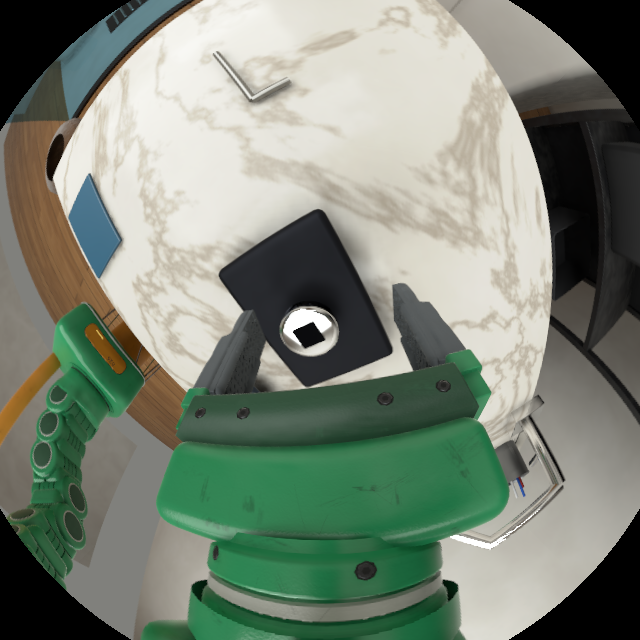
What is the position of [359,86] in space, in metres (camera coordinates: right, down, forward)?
(0.035, -0.210, 0.120)

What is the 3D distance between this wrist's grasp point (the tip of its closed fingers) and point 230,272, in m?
0.093

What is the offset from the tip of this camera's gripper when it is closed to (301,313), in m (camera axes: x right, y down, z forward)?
(-0.017, -0.001, 0.014)

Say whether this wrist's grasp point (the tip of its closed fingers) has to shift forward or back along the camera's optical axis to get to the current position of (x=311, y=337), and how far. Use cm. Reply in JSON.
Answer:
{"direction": "forward", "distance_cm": 2.3}

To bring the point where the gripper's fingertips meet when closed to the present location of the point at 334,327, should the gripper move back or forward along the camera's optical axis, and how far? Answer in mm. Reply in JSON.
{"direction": "forward", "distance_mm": 20}

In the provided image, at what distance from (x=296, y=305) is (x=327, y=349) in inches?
1.76

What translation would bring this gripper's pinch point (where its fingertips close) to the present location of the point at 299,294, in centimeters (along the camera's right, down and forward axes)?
(-2.1, -1.8, 3.6)

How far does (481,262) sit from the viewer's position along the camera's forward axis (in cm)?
19.9

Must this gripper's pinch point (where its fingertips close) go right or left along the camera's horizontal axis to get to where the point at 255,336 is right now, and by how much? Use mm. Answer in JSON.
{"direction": "left", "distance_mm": 47}

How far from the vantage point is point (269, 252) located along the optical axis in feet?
0.563

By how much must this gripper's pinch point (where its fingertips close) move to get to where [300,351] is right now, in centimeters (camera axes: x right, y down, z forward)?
(-2.0, 3.0, 3.2)

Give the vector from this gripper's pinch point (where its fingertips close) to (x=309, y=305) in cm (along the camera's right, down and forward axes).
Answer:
(-1.1, -0.7, 1.5)

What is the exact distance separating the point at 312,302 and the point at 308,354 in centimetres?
4.5

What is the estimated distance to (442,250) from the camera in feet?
0.645

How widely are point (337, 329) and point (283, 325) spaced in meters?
0.043

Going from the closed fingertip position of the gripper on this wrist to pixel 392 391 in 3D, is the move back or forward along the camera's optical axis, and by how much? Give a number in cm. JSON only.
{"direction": "back", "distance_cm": 9.4}

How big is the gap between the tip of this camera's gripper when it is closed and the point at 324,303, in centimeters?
4.1

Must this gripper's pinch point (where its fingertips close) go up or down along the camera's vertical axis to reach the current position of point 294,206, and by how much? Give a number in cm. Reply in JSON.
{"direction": "up", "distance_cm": 9.8}

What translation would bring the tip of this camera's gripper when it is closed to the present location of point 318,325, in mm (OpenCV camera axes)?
(-4, 8, 19)

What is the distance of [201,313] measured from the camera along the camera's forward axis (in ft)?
0.788
